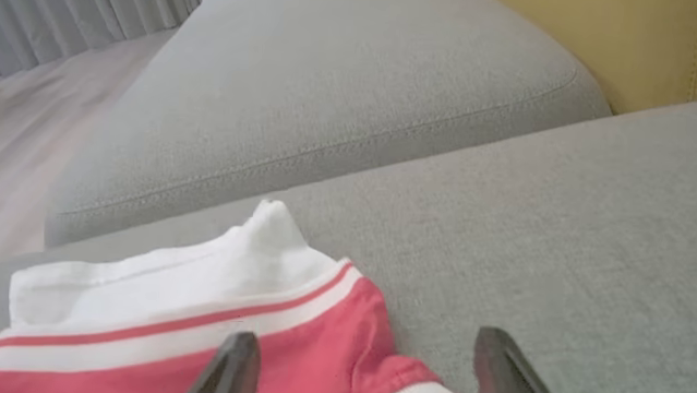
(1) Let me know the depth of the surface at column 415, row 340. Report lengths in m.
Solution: 0.181 metres
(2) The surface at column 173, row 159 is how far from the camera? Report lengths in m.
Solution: 0.511 metres
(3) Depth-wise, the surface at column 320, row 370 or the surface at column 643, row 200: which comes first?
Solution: the surface at column 320, row 370
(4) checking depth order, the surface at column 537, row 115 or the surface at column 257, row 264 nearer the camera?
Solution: the surface at column 257, row 264
